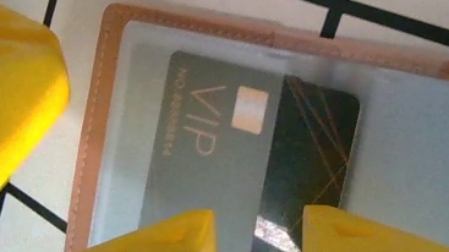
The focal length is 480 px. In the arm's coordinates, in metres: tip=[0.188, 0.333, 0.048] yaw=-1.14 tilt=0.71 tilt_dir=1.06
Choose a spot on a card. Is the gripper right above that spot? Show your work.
Card: at (223, 130)
Spot straight below the gripper: (308, 204)
Error right in the picture: about -0.023 m
Error up in the picture: about 0.018 m
Picture right, in the arm's axes = (cos(yaw), sin(yaw)) = (cos(-1.14), sin(-1.14)) = (0.418, -0.909)
Picture up, in the arm's axes = (-sin(yaw), cos(yaw)) = (0.909, 0.418)
Move = error right * picture right + error up * picture up = -0.023 * (0.418, -0.909) + 0.018 * (0.909, 0.418) = (0.007, 0.028) m
Target = tip + move = (0.188, 0.333) + (0.007, 0.028) = (0.195, 0.361) m
Distance to move = sqrt(0.007^2 + 0.028^2) = 0.029 m
Lined up (within 0.02 m)? 0.029 >= 0.02, so no
